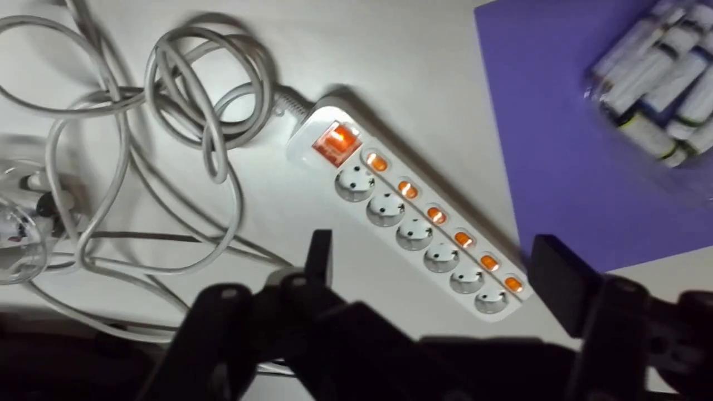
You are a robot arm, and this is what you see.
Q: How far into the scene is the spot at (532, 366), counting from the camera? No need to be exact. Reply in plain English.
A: The depth of the spot at (532, 366) is 3 inches.
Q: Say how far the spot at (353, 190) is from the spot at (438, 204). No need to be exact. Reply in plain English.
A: A straight line from the spot at (353, 190) to the spot at (438, 204) would be 3 inches long.
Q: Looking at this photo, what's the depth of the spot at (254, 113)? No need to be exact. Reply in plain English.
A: The photo places the spot at (254, 113) at a depth of 15 inches.
